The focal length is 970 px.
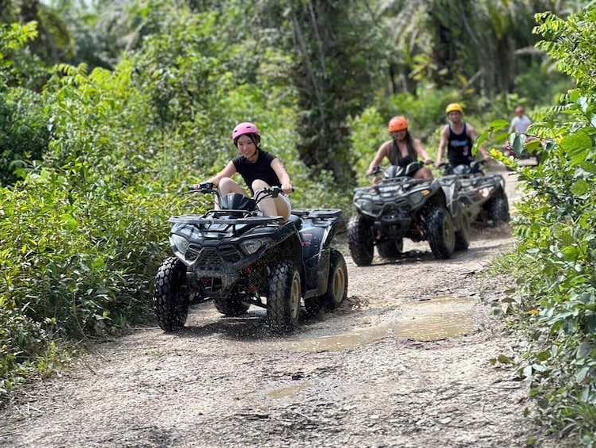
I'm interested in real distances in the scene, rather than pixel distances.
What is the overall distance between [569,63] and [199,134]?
7988 mm

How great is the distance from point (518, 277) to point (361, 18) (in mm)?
11296

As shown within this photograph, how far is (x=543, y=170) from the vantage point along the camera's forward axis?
658 cm

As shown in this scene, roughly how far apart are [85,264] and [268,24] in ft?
34.2

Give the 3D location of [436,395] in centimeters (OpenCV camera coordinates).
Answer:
(79, 97, 553)

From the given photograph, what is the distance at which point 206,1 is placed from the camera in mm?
21981

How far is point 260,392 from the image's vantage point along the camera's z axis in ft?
19.7

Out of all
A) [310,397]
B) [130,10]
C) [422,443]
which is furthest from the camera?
[130,10]

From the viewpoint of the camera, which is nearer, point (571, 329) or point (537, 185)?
point (571, 329)

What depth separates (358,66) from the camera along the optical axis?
17299 mm

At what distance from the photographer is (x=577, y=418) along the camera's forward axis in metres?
4.68

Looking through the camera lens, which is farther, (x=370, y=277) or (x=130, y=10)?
(x=130, y=10)

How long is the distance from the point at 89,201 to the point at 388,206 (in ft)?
12.0

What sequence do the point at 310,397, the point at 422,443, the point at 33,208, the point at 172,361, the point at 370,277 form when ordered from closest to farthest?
the point at 422,443 < the point at 310,397 < the point at 172,361 < the point at 33,208 < the point at 370,277

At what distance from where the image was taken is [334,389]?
5.91 m

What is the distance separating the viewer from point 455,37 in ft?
120

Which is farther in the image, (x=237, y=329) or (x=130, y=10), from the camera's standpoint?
(x=130, y=10)

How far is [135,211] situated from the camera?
957 centimetres

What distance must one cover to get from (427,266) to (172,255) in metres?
3.09

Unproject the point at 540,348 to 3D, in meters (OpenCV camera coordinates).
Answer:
(1.44, 0.73, 5.75)

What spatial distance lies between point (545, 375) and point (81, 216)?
510 cm

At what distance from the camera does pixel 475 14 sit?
35.3m

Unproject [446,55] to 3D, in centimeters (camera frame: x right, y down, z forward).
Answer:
(567, -646, 3729)
